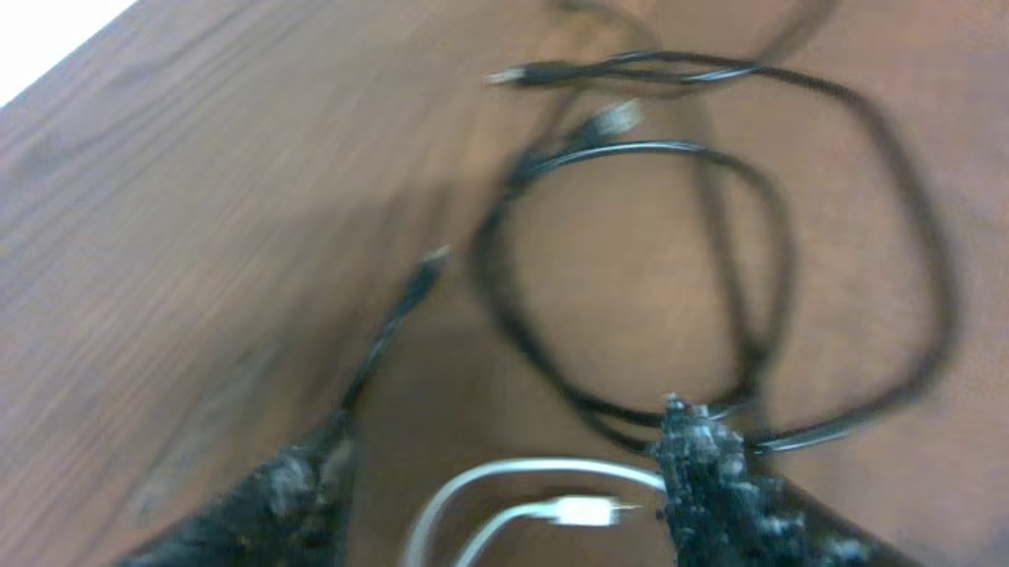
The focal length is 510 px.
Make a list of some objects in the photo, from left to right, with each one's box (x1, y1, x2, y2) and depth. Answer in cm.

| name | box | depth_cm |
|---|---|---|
| white USB cable | [400, 458, 665, 567] | 17.1 |
| black USB cable | [473, 50, 959, 452] | 22.3 |

